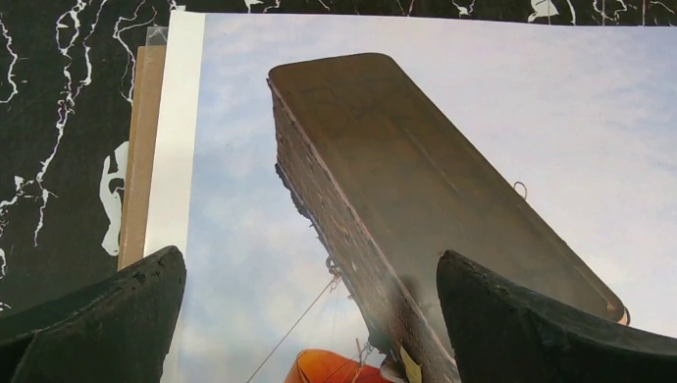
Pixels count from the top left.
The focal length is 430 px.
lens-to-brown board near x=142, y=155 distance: 18.3 centimeters
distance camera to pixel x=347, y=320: 16.4 centimeters
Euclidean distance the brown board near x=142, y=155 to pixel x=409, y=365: 14.2 centimeters
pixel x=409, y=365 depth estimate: 15.9 centimeters
